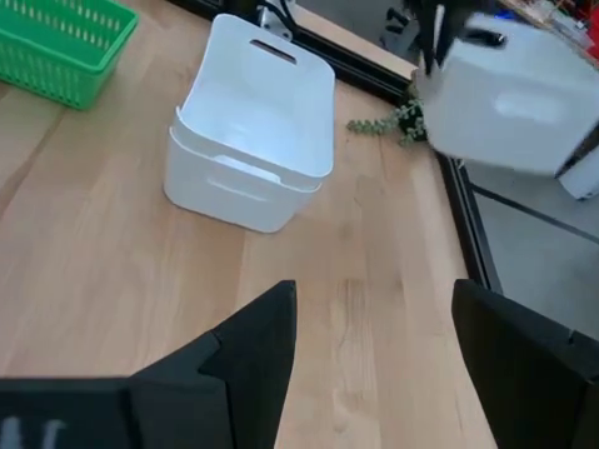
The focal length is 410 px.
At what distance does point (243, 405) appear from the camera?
6.5 cm

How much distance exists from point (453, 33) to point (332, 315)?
0.904 feet

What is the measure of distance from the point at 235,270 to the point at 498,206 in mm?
2119

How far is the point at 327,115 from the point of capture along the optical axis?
0.352 meters

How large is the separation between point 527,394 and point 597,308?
249.3 centimetres

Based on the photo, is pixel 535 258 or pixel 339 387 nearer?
pixel 339 387

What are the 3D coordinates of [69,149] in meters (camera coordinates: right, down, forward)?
(-0.201, -0.066, 0.373)

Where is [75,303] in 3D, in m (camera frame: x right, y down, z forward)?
(-0.160, 0.057, 0.304)

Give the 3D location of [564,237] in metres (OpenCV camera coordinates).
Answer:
(1.581, 0.075, 2.268)

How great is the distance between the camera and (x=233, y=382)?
6.0 cm

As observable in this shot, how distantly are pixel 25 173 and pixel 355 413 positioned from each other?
0.335 m

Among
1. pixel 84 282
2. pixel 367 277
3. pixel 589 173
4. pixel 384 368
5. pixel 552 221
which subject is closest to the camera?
pixel 84 282

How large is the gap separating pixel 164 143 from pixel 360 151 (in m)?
0.258

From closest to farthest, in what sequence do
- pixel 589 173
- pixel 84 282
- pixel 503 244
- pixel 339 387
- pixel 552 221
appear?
pixel 84 282
pixel 339 387
pixel 503 244
pixel 552 221
pixel 589 173

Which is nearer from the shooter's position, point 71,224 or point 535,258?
point 71,224

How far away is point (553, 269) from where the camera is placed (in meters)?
2.020

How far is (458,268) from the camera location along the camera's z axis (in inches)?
19.75

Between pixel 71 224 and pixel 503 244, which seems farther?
pixel 503 244

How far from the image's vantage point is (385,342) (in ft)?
1.290

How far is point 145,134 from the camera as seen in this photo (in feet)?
1.369

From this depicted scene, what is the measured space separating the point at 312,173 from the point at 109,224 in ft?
0.567

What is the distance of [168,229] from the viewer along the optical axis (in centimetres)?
36.8

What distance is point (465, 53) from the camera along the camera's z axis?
12.98 inches
